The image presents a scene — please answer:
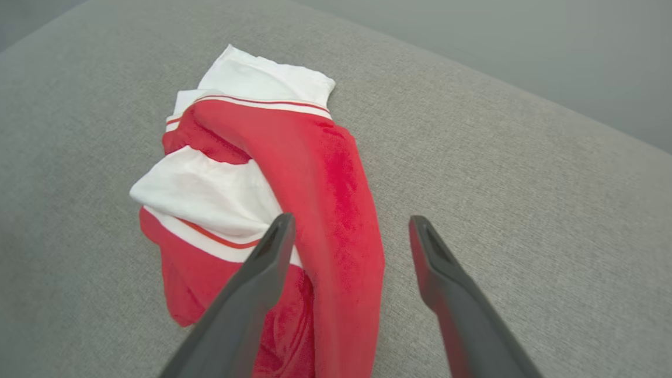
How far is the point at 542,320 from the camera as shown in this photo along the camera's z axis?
186 mm

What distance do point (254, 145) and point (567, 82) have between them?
1.721 feet

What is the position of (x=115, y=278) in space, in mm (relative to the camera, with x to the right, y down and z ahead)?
(-166, 67, 212)

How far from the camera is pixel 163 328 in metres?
0.195

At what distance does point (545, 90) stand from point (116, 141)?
0.614 m

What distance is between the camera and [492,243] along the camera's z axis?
21.3cm

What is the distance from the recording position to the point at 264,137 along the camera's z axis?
190 mm

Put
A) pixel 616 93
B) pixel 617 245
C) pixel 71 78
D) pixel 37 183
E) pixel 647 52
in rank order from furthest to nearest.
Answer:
1. pixel 616 93
2. pixel 647 52
3. pixel 71 78
4. pixel 37 183
5. pixel 617 245

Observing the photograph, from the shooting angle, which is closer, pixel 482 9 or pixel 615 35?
pixel 615 35

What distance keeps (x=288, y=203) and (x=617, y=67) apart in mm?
531

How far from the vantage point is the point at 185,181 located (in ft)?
0.631

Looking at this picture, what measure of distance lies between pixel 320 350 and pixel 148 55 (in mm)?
363

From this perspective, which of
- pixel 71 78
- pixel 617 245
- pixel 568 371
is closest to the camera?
pixel 568 371

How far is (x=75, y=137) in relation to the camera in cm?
27.3

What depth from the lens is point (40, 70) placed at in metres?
0.328

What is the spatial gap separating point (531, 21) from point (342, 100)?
14.35 inches

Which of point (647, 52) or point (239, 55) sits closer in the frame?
point (239, 55)

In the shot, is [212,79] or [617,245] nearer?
[617,245]

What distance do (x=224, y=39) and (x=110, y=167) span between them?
18.9 centimetres

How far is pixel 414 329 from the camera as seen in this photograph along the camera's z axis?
186 mm

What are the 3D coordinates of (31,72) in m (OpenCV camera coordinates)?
(-0.360, -0.138, 0.328)

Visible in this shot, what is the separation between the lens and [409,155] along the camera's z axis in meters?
0.251

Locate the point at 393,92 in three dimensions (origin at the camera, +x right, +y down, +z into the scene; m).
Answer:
(0.058, -0.098, 0.292)
